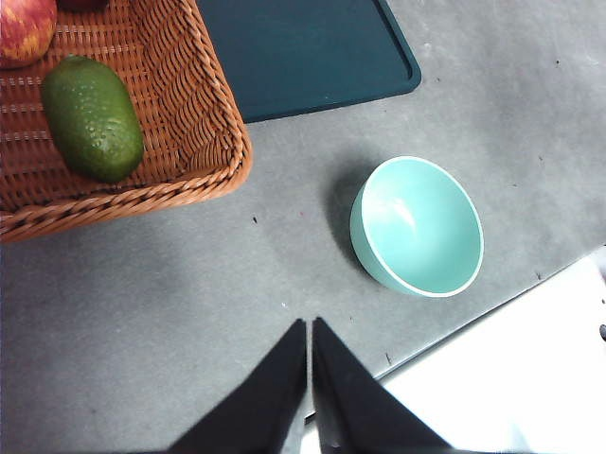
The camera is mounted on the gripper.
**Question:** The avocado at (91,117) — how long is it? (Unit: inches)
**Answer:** about 3.2 in

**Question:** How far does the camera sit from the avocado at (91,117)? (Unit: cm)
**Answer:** about 25.6 cm

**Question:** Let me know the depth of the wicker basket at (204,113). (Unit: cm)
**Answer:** about 31.0 cm

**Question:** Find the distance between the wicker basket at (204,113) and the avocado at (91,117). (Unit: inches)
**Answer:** about 3.1 in

